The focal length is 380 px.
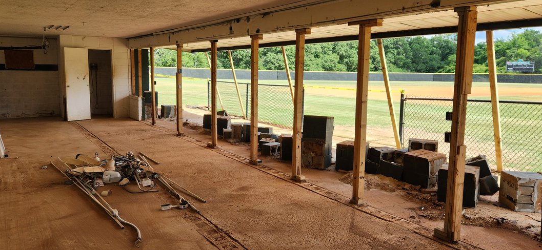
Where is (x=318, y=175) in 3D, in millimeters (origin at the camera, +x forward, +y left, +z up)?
(6766, -852, -903)

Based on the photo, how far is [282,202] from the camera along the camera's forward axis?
17.3 ft

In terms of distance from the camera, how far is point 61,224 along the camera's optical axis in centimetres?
439

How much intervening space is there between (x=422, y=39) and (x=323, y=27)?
12.0 meters

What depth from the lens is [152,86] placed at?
1200 cm

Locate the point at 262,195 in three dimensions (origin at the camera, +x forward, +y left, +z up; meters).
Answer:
(5.57, 0.13, -1.04)

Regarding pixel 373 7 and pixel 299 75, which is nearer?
pixel 373 7

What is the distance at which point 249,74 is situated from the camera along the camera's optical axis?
84.5ft

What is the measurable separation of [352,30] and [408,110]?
10106 millimetres

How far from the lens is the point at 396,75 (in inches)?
1007

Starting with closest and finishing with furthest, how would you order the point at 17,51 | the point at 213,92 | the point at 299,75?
the point at 299,75 < the point at 213,92 < the point at 17,51

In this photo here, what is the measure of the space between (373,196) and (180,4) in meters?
4.22

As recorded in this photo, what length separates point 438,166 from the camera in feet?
19.5

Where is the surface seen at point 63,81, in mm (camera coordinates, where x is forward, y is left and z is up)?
(12730, 7036, 1488)

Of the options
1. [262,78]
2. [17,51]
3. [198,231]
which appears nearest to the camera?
[198,231]

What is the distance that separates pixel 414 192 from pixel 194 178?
11.6 feet

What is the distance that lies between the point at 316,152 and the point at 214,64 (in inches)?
130

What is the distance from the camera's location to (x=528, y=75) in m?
20.6

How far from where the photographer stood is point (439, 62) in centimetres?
1719

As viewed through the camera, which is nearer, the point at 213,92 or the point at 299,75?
the point at 299,75

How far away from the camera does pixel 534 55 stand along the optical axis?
682 inches

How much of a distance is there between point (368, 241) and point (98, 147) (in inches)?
271

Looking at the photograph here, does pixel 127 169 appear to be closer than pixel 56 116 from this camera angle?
Yes
